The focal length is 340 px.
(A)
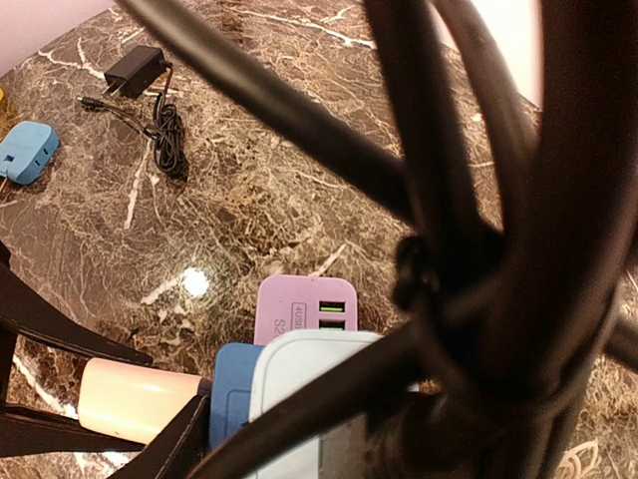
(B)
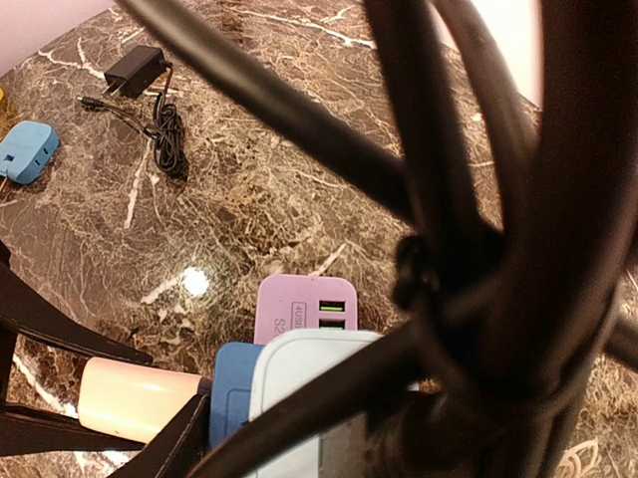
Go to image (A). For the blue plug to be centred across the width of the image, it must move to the right.
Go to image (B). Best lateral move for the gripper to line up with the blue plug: left.
